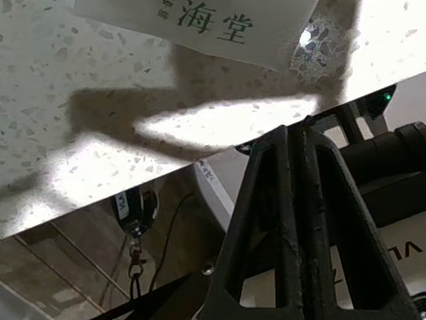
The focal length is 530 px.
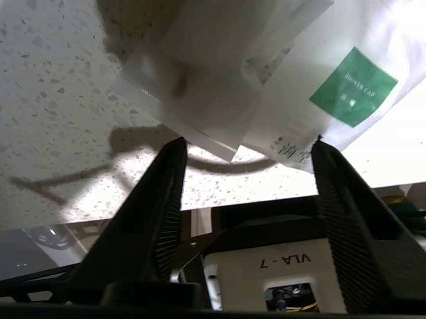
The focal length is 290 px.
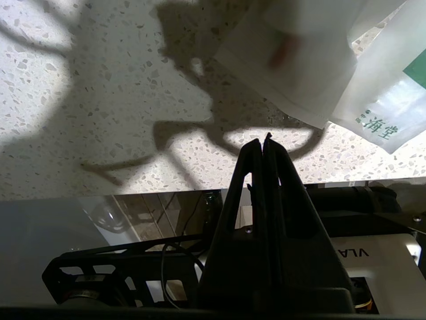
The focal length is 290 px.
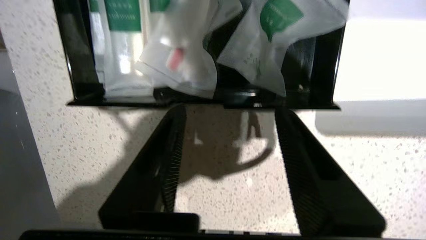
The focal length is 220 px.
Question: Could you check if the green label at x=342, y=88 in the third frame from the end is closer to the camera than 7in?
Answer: yes

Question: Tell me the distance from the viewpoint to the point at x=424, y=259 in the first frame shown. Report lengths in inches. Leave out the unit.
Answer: 12.3

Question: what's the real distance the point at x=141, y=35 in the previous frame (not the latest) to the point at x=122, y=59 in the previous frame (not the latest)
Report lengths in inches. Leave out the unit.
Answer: 0.7

